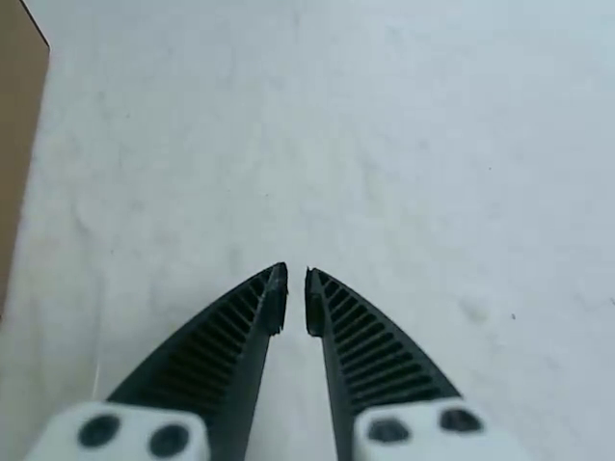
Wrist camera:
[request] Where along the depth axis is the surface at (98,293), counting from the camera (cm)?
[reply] 17.4 cm
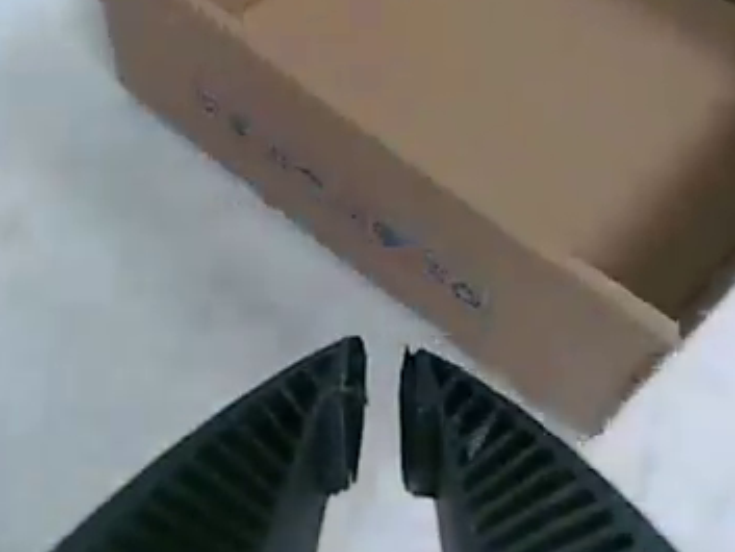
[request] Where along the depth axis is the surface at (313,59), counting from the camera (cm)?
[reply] 27.5 cm
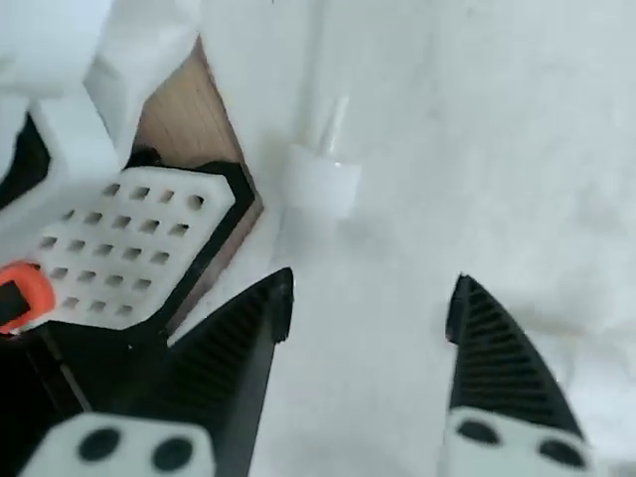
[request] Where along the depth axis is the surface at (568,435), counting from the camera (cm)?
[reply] 7.7 cm
